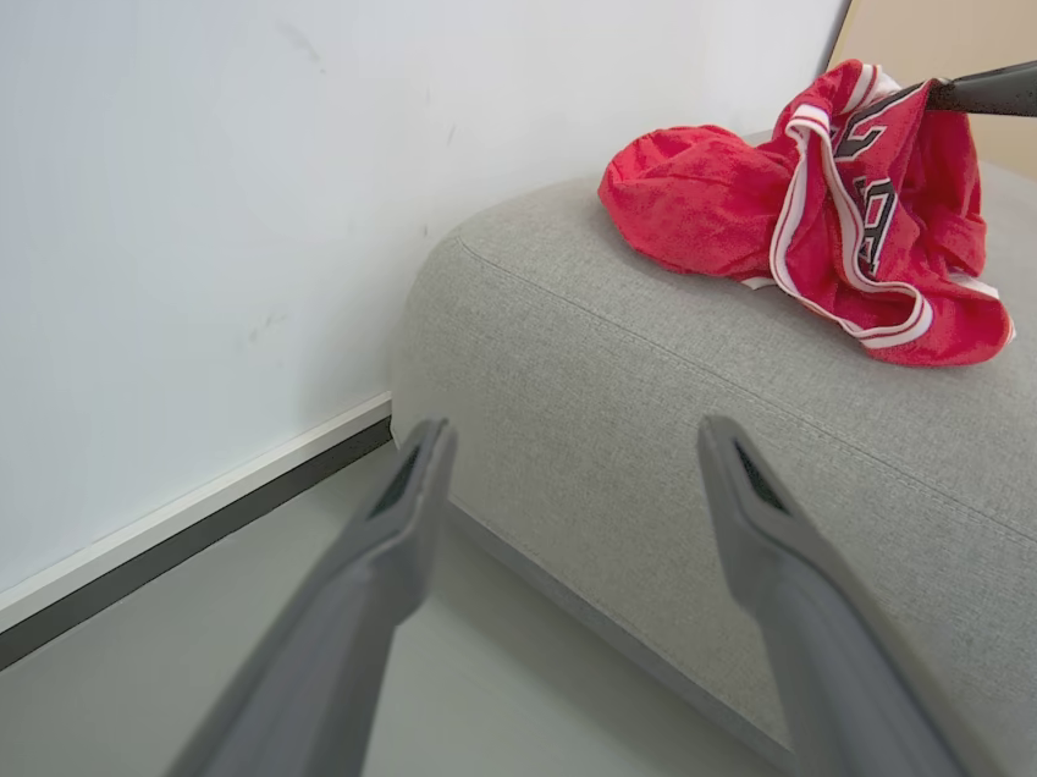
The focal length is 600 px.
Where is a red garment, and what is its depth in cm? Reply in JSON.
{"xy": [829, 213], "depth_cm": 37.8}
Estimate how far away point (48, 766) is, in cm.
39.5
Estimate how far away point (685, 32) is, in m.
0.868
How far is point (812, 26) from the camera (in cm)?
117.5
